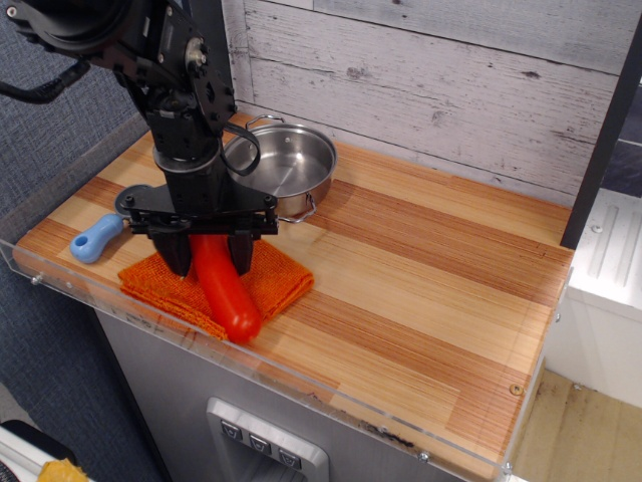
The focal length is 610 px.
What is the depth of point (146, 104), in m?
0.353
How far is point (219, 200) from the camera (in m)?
0.399
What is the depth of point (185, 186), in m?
0.379
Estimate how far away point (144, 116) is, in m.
0.354
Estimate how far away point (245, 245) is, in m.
0.413
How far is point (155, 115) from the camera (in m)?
0.342
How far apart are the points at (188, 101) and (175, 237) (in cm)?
11.3
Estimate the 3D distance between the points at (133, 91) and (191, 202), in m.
0.080
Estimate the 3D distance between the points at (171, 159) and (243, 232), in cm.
7.1
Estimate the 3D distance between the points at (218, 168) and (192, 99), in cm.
6.0
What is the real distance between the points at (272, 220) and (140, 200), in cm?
8.8
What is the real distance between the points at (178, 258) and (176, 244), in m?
0.011
